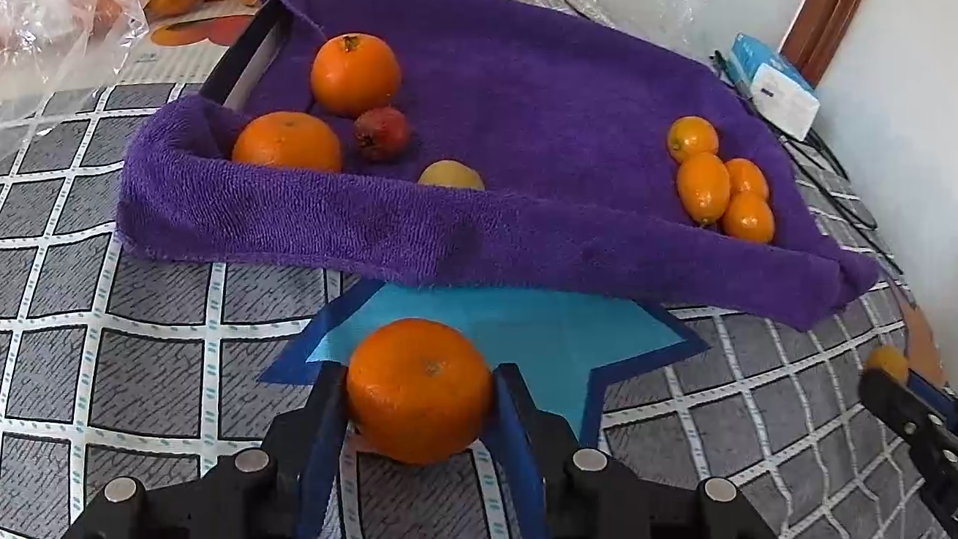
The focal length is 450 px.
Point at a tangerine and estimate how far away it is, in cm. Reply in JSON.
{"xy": [419, 390], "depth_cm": 10.3}
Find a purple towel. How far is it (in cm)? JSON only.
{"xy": [499, 104], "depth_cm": 23.4}
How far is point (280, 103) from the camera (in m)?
0.197
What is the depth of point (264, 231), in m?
0.144
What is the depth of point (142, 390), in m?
0.115
